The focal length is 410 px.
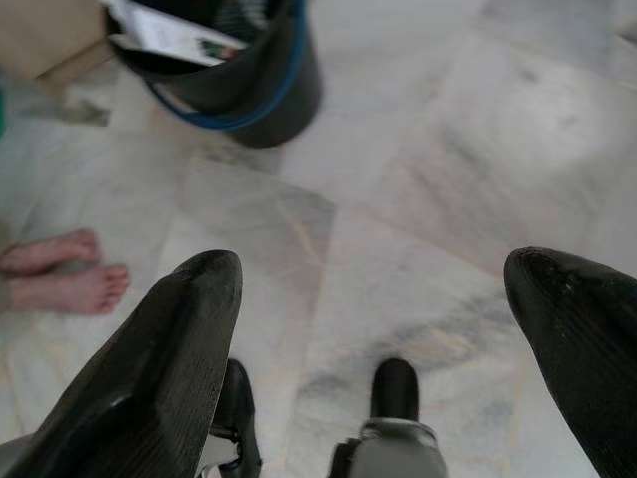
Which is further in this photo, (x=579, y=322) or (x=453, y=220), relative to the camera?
(x=453, y=220)

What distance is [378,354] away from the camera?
25.34 inches

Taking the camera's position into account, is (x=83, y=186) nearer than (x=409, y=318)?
No

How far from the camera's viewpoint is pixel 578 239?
0.618 metres

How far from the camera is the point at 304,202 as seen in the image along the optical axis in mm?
730

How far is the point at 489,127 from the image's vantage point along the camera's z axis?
0.684 meters

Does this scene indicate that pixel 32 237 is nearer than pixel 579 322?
No

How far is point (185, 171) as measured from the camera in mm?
826

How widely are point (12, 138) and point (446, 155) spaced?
0.992 metres

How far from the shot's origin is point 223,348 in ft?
0.297

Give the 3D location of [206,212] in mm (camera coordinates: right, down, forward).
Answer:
(-219, -50, 786)

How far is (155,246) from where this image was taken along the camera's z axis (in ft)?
2.628

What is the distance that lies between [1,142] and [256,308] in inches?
30.95

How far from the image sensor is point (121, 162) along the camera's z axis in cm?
87.2

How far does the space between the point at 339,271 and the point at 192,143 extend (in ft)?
1.377

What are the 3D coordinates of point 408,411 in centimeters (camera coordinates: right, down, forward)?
(12.9, 24.8, 57.8)
